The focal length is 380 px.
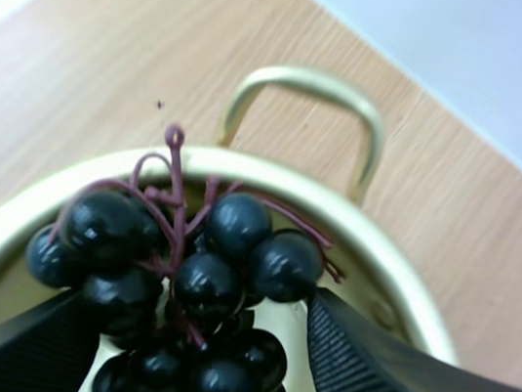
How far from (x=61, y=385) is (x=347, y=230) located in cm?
9.2

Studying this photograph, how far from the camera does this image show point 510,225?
0.700ft

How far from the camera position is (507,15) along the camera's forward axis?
25.6cm

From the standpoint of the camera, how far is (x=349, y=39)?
235 millimetres

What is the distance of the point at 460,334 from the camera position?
0.193m

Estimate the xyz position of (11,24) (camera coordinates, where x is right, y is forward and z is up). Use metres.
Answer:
(-0.144, 0.212, 0.099)

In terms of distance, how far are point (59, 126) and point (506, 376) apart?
0.263m

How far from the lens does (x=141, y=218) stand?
0.100 m

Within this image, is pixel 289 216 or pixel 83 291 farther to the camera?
pixel 289 216

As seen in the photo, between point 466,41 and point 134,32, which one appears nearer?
point 134,32

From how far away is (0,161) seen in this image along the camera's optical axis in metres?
0.189

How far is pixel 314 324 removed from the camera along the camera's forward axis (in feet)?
0.356

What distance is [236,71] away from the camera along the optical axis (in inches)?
8.67

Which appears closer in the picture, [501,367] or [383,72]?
[501,367]

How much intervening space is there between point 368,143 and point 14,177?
0.191 m

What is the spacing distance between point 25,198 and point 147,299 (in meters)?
0.051

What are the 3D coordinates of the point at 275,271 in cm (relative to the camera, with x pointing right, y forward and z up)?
(0.4, 10.2, -2.1)
